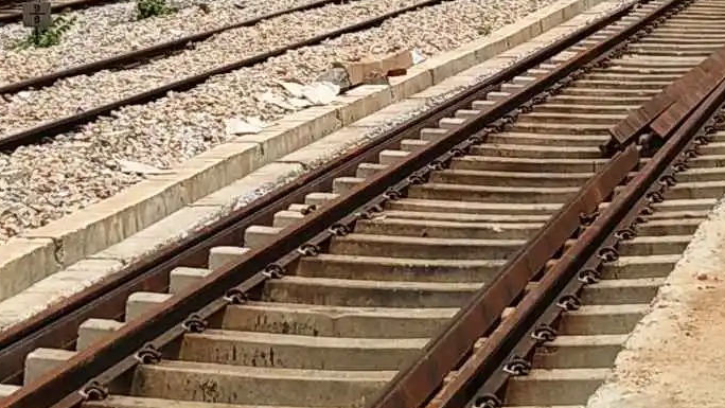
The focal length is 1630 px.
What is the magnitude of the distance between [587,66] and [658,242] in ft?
22.1

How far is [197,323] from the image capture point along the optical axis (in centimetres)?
692

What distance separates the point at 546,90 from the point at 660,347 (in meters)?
7.35

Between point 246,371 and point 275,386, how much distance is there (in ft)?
0.80

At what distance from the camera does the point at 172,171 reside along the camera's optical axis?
10614 mm

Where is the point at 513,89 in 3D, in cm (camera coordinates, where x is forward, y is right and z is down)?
(1368, 127, -96)

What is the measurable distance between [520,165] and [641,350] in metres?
4.45

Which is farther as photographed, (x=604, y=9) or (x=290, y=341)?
(x=604, y=9)

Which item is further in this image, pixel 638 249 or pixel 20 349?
pixel 638 249

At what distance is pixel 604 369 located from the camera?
247 inches

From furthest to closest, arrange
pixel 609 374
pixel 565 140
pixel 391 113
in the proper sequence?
pixel 391 113 → pixel 565 140 → pixel 609 374

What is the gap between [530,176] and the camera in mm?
10049

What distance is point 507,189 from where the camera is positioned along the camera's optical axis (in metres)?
9.69

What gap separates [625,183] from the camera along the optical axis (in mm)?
9454

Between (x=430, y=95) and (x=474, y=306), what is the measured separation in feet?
25.3

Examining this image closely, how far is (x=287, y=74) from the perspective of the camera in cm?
1474

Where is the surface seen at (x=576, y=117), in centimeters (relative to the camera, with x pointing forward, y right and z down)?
(1225, 160, -65)

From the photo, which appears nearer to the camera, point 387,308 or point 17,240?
point 387,308

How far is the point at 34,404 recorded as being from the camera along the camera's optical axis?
231 inches

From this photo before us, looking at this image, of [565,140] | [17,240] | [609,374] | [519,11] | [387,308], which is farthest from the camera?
[519,11]

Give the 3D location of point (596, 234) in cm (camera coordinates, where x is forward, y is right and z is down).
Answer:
(797, 114, 15)

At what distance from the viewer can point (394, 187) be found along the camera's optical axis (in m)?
9.62

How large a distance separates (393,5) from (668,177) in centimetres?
1150
